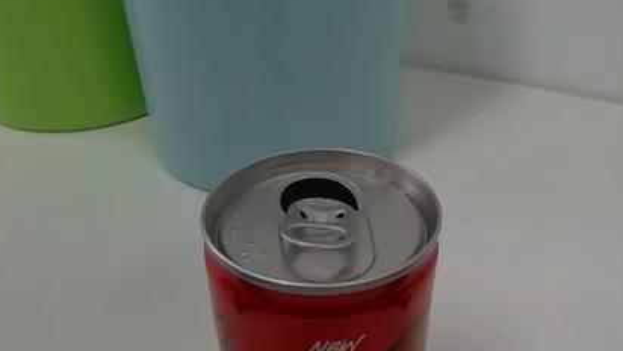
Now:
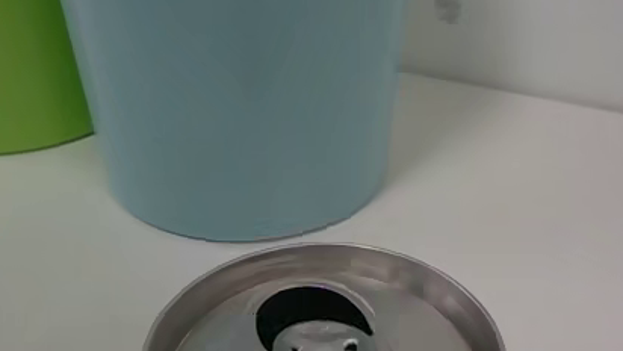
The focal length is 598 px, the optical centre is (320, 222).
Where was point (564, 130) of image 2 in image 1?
[561, 115]
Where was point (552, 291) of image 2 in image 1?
[533, 241]
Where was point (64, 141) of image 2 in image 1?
[119, 122]
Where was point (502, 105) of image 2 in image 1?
[506, 94]
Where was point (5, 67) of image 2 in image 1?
[73, 57]
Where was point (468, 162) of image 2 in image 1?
[469, 141]
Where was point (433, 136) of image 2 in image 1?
[440, 120]
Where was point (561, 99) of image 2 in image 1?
[562, 89]
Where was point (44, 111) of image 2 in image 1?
[103, 95]
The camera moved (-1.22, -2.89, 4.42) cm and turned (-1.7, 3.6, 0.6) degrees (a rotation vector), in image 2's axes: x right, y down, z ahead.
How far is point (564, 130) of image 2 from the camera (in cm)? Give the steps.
Same point in image 1: (561, 115)
Lens distortion: small
Without the rotation = (561, 115) rotated by (1.7, -3.6, -0.6) degrees = (518, 97)
Disparity in x = 518 - 564 = -46 px
Pixels from centre = 518 - 320 = 198 px
Depth = (focal length × move right - pixels from centre × move ahead) / disparity = (598 × (-1.22) - 198 × 4.42) / (-46) = (-729.56 - 875.16) / (-46) = -1604.72 / (-46) = 34.9 cm
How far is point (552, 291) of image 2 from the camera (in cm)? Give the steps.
Same point in image 1: (533, 241)
Lens distortion: small
Without the rotation = (533, 241) rotated by (1.7, -3.6, -0.6) degrees = (492, 221)
Disparity in y = 221 - 291 = -70 px
Pixels from centre = 221 - 222 = -1 px
Depth = (focal length × move down - pixels from centre × move ahead) / disparity = (598 × (-2.89) - (-1) × 4.42) / (-70) = (-1728.22 - (-4.42)) / (-70) = -1723.8 / (-70) = 24.6 cm
